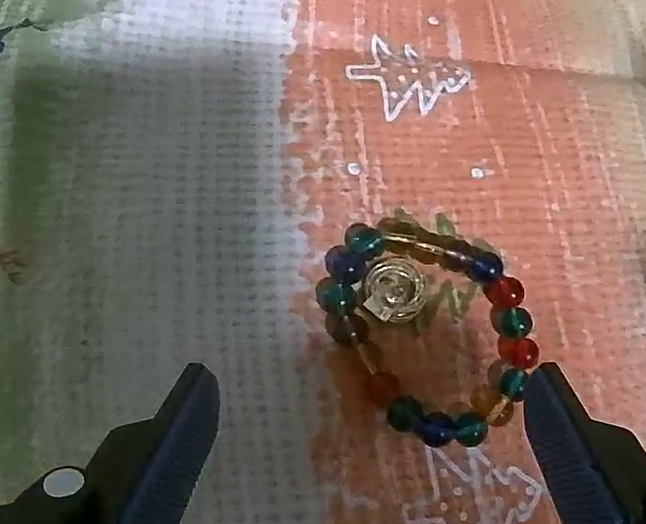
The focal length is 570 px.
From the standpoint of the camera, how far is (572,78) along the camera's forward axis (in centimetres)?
19.3

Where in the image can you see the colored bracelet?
[422,332]

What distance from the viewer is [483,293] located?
0.16m

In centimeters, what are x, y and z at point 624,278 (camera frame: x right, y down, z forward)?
(9.9, 0.6, 16.9)

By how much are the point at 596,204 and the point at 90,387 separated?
168 millimetres

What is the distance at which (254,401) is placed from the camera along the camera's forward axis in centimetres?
14.7

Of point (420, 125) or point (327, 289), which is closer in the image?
point (327, 289)

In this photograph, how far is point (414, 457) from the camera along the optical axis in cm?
14.6

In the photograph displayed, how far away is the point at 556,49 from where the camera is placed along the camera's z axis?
7.76 inches

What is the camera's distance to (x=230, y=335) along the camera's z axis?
5.98 inches

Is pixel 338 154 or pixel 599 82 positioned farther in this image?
pixel 599 82

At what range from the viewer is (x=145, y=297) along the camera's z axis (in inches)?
6.00

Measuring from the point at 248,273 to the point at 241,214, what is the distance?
0.72 inches

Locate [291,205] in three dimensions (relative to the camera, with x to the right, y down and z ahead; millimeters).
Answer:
(-9, -16, 166)

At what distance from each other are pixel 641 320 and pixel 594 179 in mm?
52

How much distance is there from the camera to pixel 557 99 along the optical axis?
18.9 cm

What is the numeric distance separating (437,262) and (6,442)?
0.444 feet

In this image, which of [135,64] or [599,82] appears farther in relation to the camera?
[599,82]
